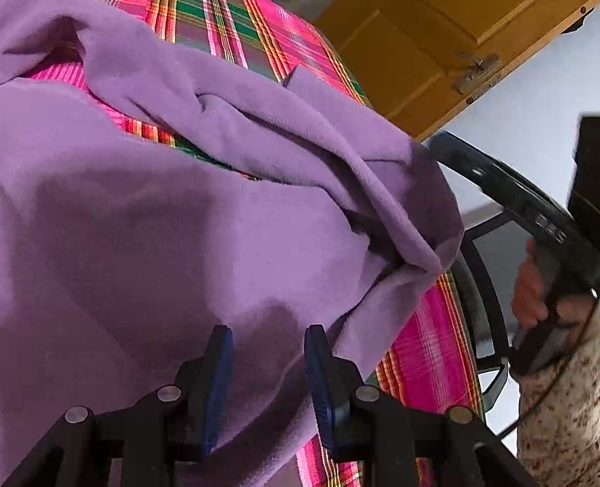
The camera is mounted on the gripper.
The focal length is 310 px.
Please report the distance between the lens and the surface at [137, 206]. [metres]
0.122 m.
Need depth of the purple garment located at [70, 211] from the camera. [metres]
0.102 m.
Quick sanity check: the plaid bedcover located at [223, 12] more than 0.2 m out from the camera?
Yes.
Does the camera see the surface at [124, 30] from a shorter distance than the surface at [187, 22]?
Yes.
